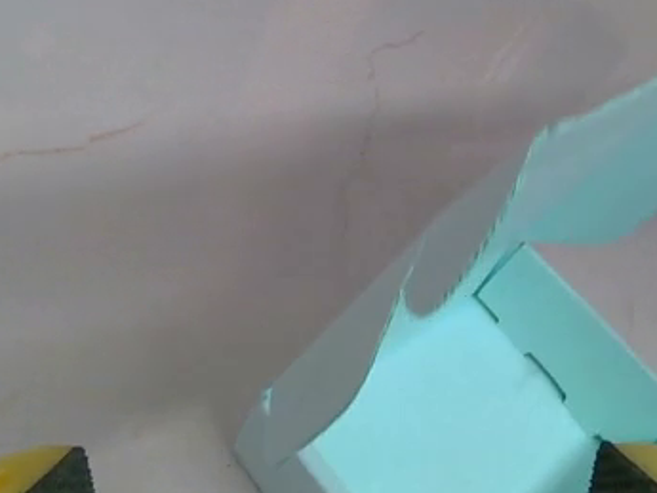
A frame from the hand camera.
Measured from the camera, the point at (336, 67) is 43.1 cm away.
In the depth comparison of the point at (181, 86) and the point at (149, 210), the closer one is the point at (149, 210).
In camera coordinates, the box at (482, 453) has a depth of 30.7 cm.
The Euclidean distance from the point at (149, 210) to the box at (482, 453) measures 17.1 cm.
Looking at the point at (416, 128) and the point at (318, 311), the one further back is the point at (416, 128).
